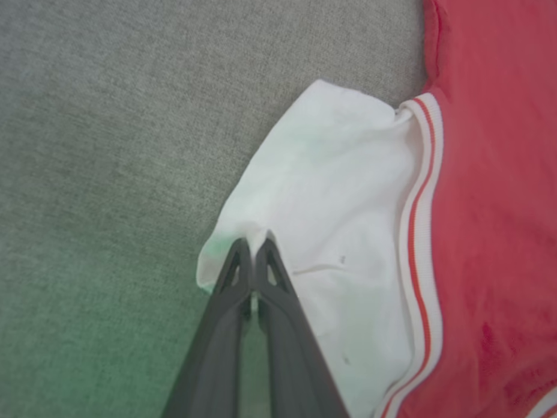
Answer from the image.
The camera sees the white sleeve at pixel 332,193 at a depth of 5.0 in.
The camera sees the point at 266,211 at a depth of 4.4 in.
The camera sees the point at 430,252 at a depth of 5.5 in.
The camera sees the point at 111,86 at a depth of 3.9 in.
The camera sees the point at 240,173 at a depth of 4.5 in.
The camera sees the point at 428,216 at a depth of 5.6 in.
